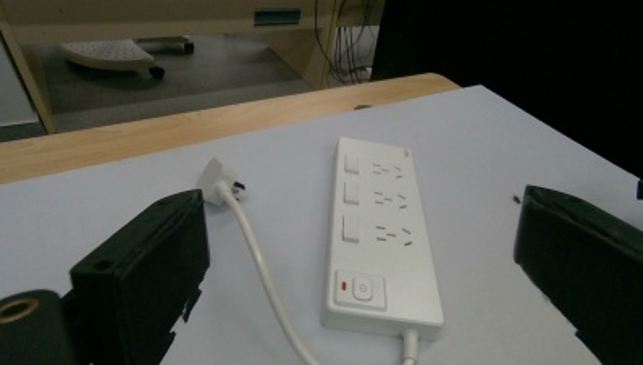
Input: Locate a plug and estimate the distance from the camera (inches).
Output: (x=220, y=181), 12.0 inches
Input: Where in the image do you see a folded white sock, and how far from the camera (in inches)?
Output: folded white sock not visible
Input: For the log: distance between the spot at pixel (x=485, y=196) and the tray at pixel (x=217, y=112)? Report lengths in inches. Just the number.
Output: not in view
